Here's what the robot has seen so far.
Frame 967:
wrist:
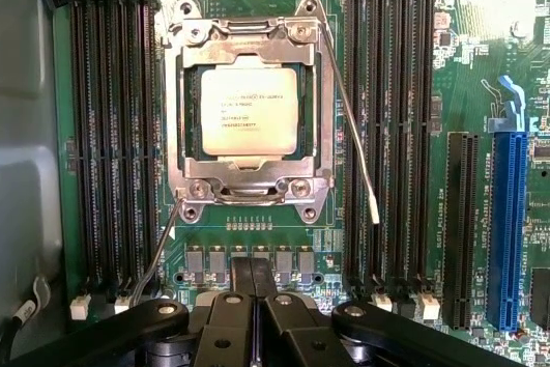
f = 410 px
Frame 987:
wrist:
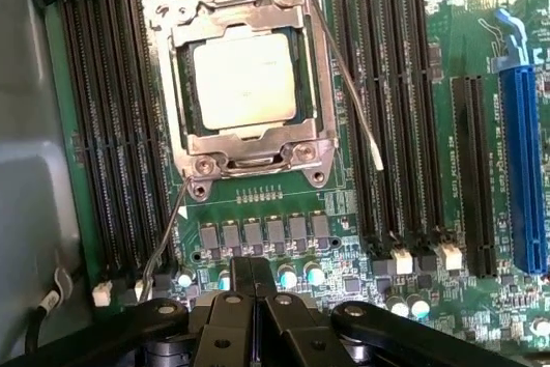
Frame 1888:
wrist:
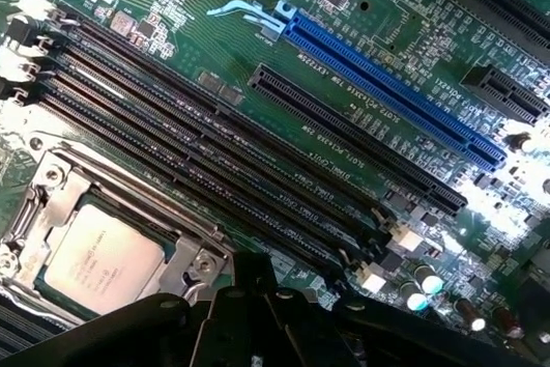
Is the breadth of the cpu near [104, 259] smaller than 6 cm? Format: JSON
{"answer": true}
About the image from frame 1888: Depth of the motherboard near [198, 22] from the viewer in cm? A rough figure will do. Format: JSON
{"answer_cm": 14}
